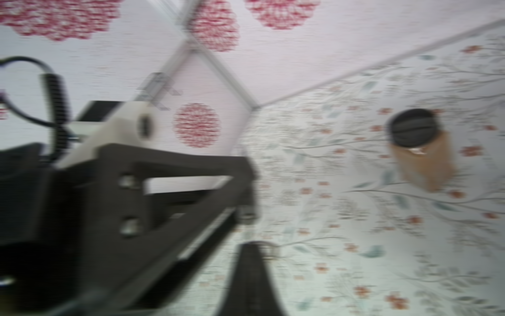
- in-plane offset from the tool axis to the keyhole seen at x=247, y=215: 0.001 m left and 0.008 m up.
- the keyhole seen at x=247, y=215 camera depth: 0.108 m.
